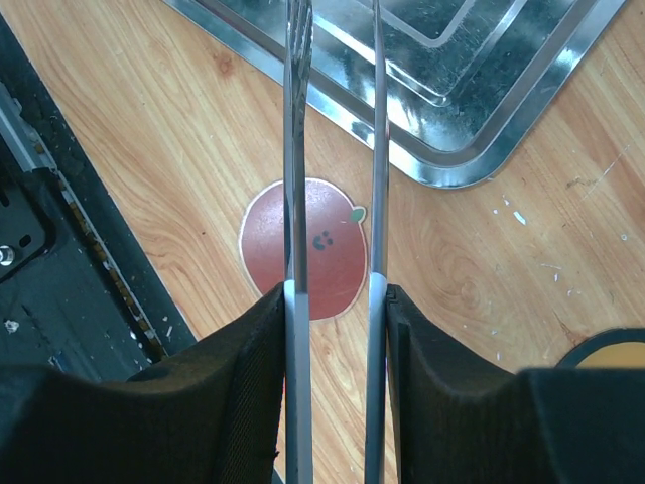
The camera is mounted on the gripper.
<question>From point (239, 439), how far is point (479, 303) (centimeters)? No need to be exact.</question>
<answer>About 19cm.</answer>
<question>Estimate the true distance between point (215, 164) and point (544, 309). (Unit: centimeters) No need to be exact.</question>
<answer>About 21cm.</answer>
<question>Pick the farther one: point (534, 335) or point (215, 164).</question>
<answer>Point (215, 164).</answer>
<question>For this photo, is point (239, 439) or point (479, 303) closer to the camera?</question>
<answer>Point (239, 439).</answer>
